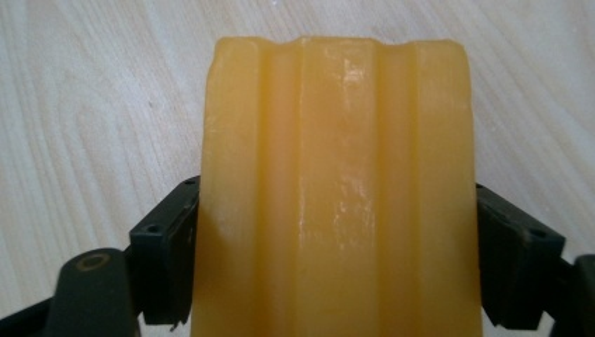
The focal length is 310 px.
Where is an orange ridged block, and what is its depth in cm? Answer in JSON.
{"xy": [337, 235], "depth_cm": 7.4}
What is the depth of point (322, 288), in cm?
7.3
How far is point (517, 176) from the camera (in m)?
0.107
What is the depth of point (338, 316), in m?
0.072
